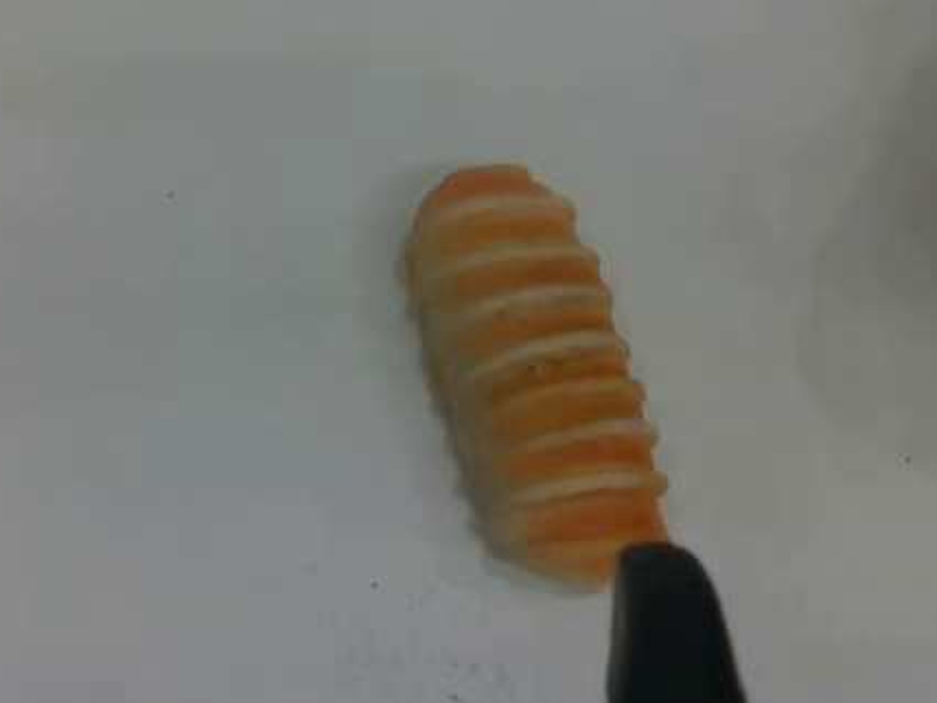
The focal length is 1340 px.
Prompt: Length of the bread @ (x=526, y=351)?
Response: ~13 centimeters

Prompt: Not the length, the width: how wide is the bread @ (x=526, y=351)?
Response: ~6 centimeters

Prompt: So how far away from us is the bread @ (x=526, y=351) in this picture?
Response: ~38 centimeters

